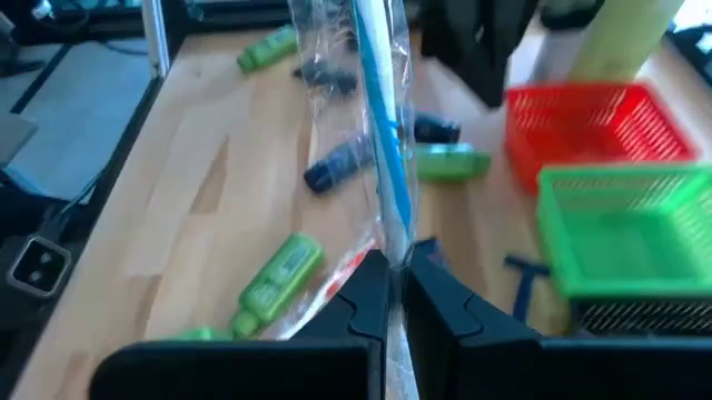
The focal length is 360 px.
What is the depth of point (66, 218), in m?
0.37
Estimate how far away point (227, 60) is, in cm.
53.5
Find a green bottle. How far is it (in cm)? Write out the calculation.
Position in the image: (268, 295)
Edge pixels: (234, 334), (314, 240)
Size in pixels = √((314 - 234)² + (334 - 240)²) = 123 px
True size ≈ 10.1 cm
Depth = focal length × true size / size in pixels = 360 × 10.1 / 123 = 29.6 cm
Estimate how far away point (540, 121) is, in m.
0.41
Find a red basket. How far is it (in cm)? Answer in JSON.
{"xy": [576, 123], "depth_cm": 41.2}
